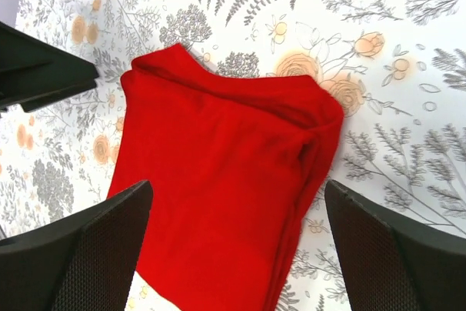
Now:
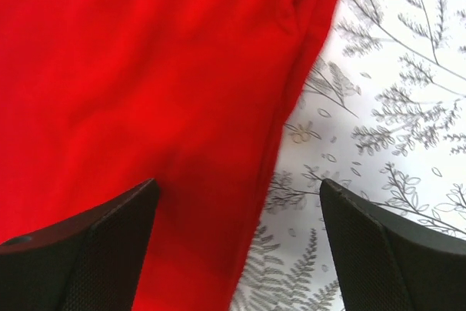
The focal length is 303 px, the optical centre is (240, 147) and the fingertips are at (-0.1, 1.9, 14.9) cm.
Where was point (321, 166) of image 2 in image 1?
[328, 251]
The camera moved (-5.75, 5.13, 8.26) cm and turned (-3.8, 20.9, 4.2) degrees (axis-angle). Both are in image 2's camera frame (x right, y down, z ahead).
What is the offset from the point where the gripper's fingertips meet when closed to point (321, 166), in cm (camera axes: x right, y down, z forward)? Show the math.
In image 1: (328, 251)
Lens distortion: small
Corrected for the turn = (328, 251) rotated by (3.8, -20.9, -4.2) degrees = (221, 223)
Parallax in x = 221 − 321 = -100 px
Pixels from centre = 221 − 240 = -19 px
Depth = (focal length × move right − pixels from centre × move ahead) / parallax = (303 × (-5.75) − (-19) × 8.26) / (-100) = (-1742.25 − (-156.94)) / (-100) = -1585.31 / (-100) = 15.9 cm
Right of the camera = (x − centre x) × depth / focal length = (321 − 240) × 15.9 / 303 = 4.3 cm
Down from the camera = (y − centre y) × depth / focal length = (166 − 147) × 15.9 / 303 = 1.0 cm
From the fingertips = (right, down, depth) − fingertips = (4.3, 1.0, 15.9) − (-0.1, 1.9, 14.9) = (4.4, -0.9, 1.0) cm
If I closed now, would that point be between the fingertips? maybe
